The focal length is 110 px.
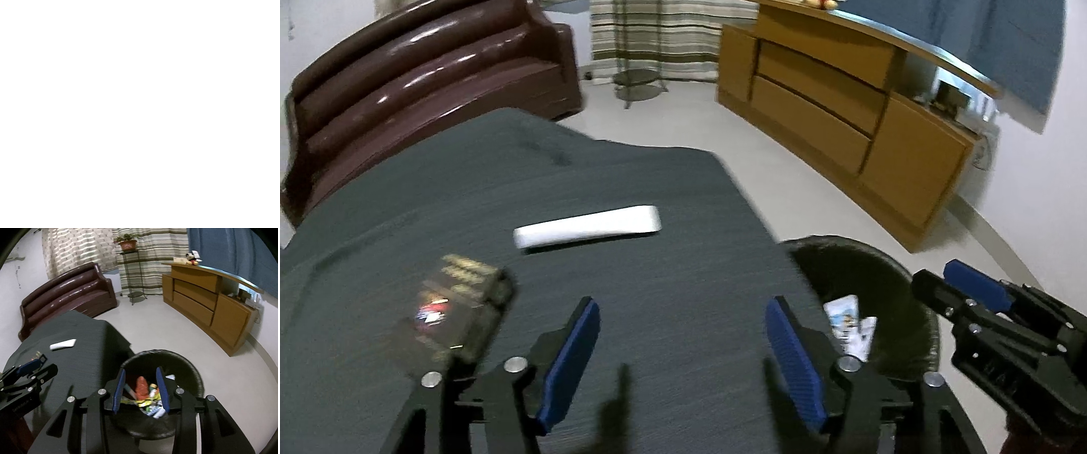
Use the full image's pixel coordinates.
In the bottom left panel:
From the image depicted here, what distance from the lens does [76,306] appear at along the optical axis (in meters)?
1.30

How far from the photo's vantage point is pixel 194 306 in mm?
1019

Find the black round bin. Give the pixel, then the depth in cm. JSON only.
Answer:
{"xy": [191, 365], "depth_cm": 25.9}

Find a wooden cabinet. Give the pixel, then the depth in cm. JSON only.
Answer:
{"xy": [208, 302], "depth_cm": 80.0}

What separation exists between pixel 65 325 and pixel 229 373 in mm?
1128

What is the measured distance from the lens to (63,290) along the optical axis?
54.97 inches

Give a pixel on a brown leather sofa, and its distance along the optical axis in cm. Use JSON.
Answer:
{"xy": [69, 290], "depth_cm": 147.5}

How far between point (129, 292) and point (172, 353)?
1.97 metres

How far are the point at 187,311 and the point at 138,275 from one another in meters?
1.12

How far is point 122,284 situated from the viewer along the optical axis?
1.90m

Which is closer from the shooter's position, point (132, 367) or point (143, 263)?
point (132, 367)

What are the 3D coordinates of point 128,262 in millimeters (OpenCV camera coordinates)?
(-219, -1475, 1477)

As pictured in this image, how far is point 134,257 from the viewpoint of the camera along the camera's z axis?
1.38 meters

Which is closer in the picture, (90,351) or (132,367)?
(90,351)

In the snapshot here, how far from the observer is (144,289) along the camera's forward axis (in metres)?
1.81

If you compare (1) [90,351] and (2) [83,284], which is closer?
(1) [90,351]

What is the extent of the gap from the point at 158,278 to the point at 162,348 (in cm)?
142.4

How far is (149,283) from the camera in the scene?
173.2cm

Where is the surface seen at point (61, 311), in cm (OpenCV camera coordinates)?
(-124.1, -52.8, 128.7)

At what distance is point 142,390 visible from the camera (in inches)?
12.16

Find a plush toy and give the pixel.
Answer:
(192, 259)

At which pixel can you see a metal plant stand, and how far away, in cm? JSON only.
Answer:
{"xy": [134, 280], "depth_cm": 170.7}
